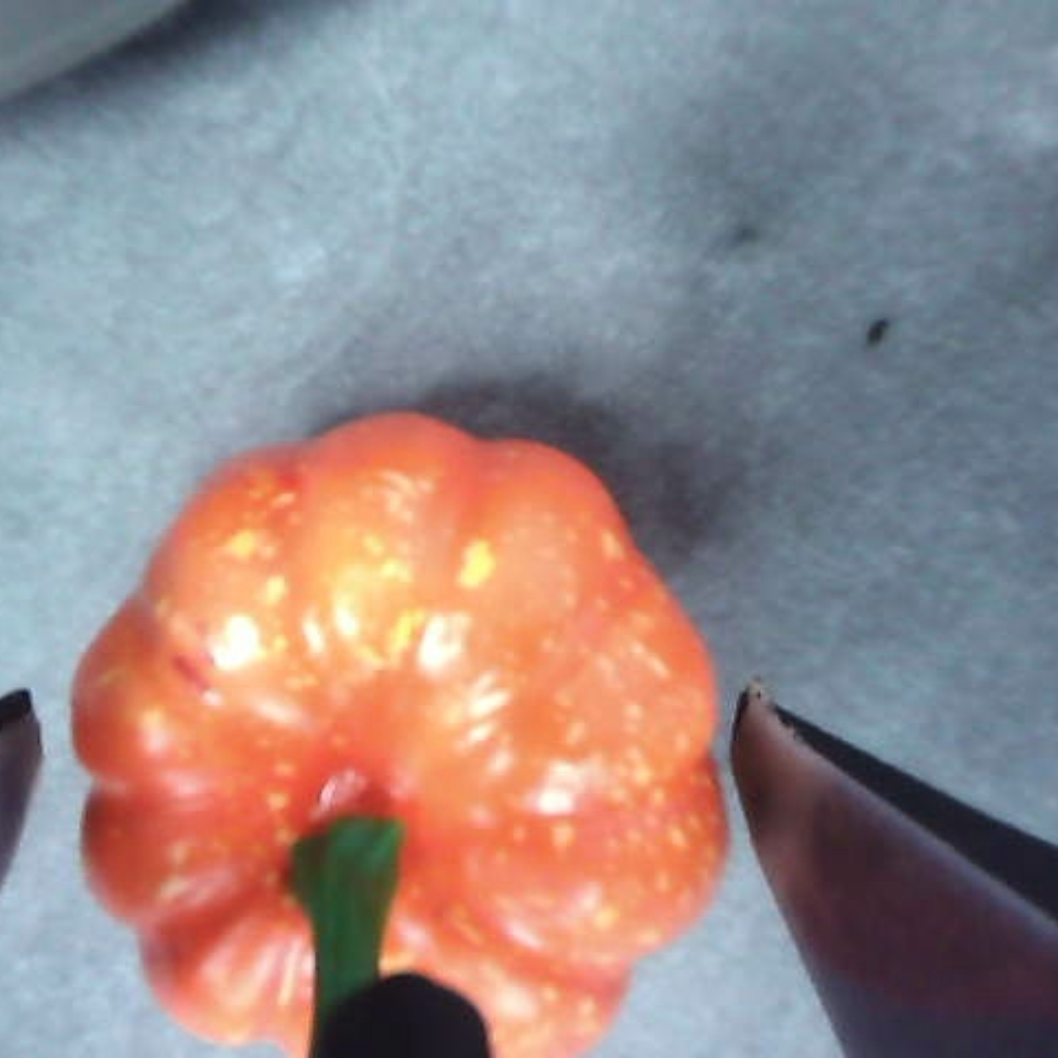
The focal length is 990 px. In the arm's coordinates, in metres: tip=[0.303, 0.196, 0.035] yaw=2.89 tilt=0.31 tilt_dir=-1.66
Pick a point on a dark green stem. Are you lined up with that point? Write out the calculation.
Dark green stem: pixel (344, 865)
Going straight down, the gripper lands at: (389, 717)
Error right in the picture ≈ -0.003 m
Error up in the picture ≈ -0.006 m
Picture right, in the arm's axes = (cos(yaw), sin(yaw)) = (cos(2.89), sin(2.89)) = (-0.969, 0.249)
Picture up, in the arm's axes = (-sin(yaw), cos(yaw)) = (-0.249, -0.969)
Move = error right · picture right + error up · picture up = -0.003 · (-0.969, 0.249) + (-0.006) · (-0.249, -0.969) = (0.004, 0.005) m
Target = tip + move = (0.303, 0.196) + (0.004, 0.005) = (0.307, 0.201) m
Distance to move = √(0.004² + 0.005²) = 0.006 m
Lined up (within 0.02 m)? 0.006 < 0.02, so yes
